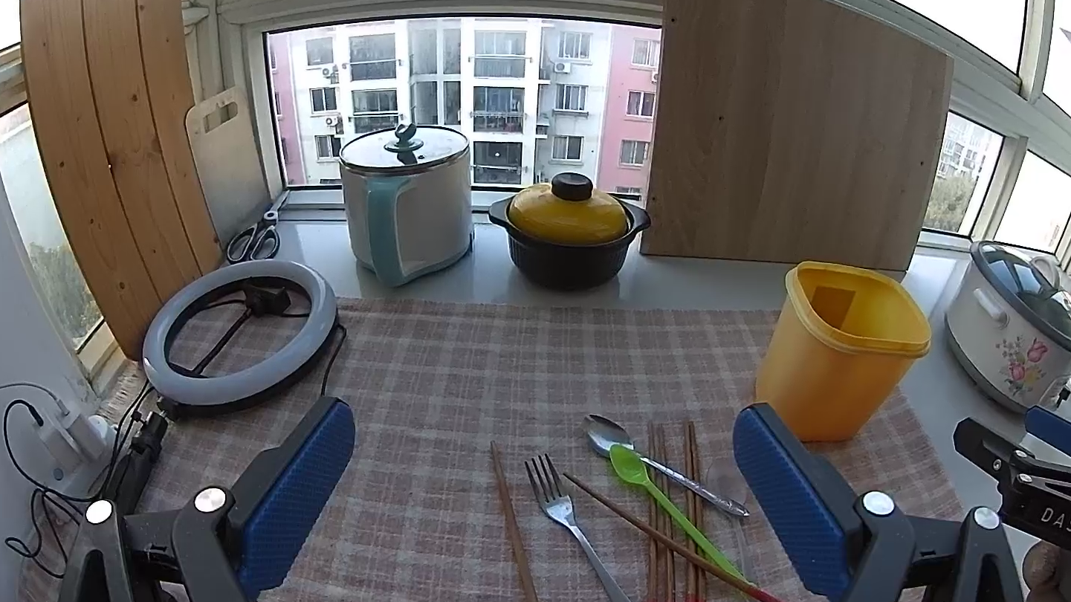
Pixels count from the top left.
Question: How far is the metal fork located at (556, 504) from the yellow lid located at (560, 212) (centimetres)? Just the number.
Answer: 32.3

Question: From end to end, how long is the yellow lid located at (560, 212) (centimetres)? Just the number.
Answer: 14.2

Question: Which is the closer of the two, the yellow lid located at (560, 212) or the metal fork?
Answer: metal fork

